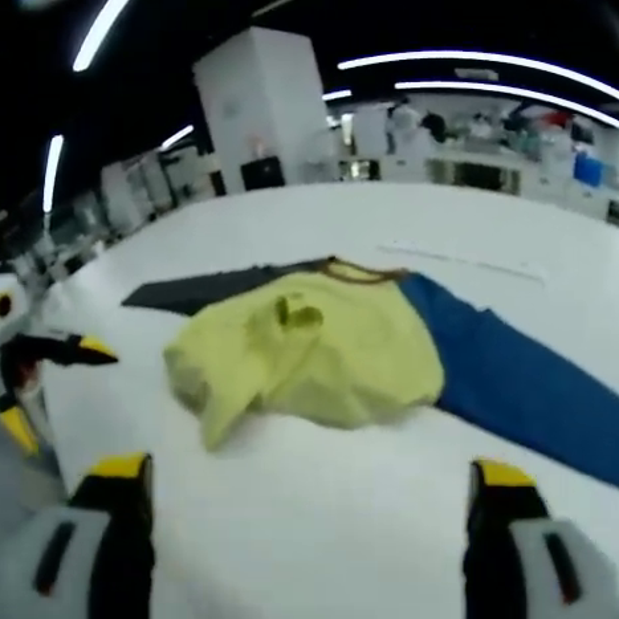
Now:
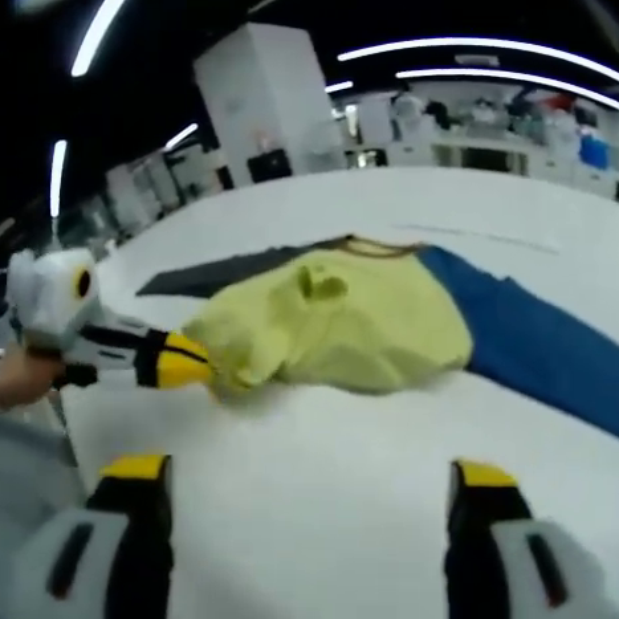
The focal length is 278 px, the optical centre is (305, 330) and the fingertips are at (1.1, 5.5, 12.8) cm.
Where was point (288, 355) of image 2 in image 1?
[264, 385]
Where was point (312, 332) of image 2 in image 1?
[288, 361]
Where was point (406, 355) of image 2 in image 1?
[376, 392]
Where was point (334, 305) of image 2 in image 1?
[311, 334]
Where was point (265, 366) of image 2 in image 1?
[241, 395]
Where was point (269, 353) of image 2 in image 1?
[246, 381]
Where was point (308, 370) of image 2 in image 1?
[281, 401]
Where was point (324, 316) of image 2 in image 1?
[300, 345]
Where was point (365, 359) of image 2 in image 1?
[336, 394]
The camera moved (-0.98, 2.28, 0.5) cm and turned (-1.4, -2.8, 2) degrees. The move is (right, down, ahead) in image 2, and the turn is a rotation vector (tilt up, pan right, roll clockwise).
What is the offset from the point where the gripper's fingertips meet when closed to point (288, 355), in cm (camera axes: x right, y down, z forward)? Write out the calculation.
In image 1: (264, 385)
Lens distortion: small
With the camera's turn undone = (264, 385) rotated by (1.4, 2.8, -2) degrees = (280, 379)
Disparity in y = 379 - 355 = 24 px
Pixels from centre = 379 - 330 = 49 px
Depth = (focal length * move down - pixels from centre * move ahead) / disparity = (278 * 2.28 - 49 * 0.5) / 24 = (633.84 - 24.5) / 24 = 609.34 / 24 = 25.4 cm
Right of the camera = (x - centre x) * depth / focal length = (288 - 305) * 25.4 / 278 = -1.6 cm
Down from the camera = (y - centre y) * depth / focal length = (355 - 330) * 25.4 / 278 = 2.3 cm
From the fingertips = (right, down, depth) - fingertips = (-1.6, 2.3, 25.4) - (1.1, 5.5, 12.8) = (-2.7, -3.2, 12.6) cm
Between the fingers? no
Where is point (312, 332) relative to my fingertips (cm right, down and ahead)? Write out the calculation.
In image 1: (288, 361)
Lens distortion: small
With the camera's turn undone = (288, 361) rotated by (1.4, 2.8, -2) degrees = (303, 354)
Disparity in y = 354 - 332 = 22 px
Pixels from centre = 354 - 330 = 24 px
Depth = (focal length * move down - pixels from centre * move ahead) / disparity = (278 * 2.28 - 24 * 0.5) / 22 = (633.84 - 12) / 22 = 621.84 / 22 = 28.3 cm
Right of the camera = (x - centre x) * depth / focal length = (312 - 305) * 28.3 / 278 = 0.7 cm
Down from the camera = (y - centre y) * depth / focal length = (332 - 330) * 28.3 / 278 = 0.2 cm
From the fingertips = (right, down, depth) - fingertips = (0.7, 0.2, 28.3) - (1.1, 5.5, 12.8) = (-0.4, -5.3, 15.5) cm
Between the fingers? no
